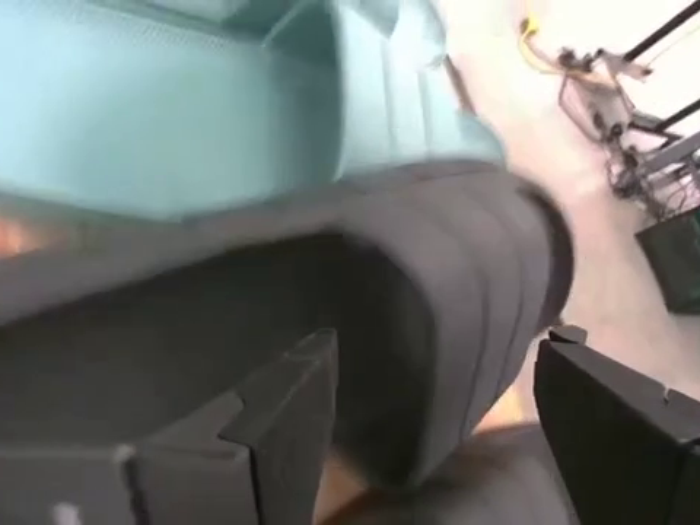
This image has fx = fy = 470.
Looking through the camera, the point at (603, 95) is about 2.6 meters away.
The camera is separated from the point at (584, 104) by 2.5 meters.
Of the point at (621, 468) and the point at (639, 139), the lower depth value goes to the point at (621, 468).
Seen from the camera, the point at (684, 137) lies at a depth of 2.3 meters.
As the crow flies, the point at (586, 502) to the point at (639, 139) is 3.1 meters.
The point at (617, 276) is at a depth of 2.1 meters.
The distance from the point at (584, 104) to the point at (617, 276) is 1.0 meters.
